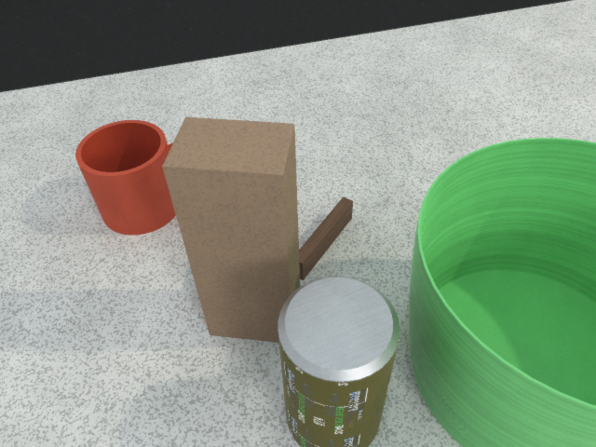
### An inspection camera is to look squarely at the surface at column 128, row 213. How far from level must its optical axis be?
1°

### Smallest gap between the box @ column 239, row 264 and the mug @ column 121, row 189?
9.8 cm

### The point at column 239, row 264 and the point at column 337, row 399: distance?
11.0 cm

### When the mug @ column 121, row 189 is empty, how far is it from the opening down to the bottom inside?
6.7 cm

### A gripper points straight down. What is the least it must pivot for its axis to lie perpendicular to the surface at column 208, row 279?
90°

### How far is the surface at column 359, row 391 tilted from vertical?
0°

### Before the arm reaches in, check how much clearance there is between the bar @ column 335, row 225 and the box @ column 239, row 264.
1.7 cm

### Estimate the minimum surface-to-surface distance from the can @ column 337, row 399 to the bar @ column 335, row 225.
8.7 cm

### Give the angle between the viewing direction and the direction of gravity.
43°

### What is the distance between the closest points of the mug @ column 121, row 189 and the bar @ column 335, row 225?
12.4 cm

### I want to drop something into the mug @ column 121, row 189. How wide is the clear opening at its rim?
6.9 cm

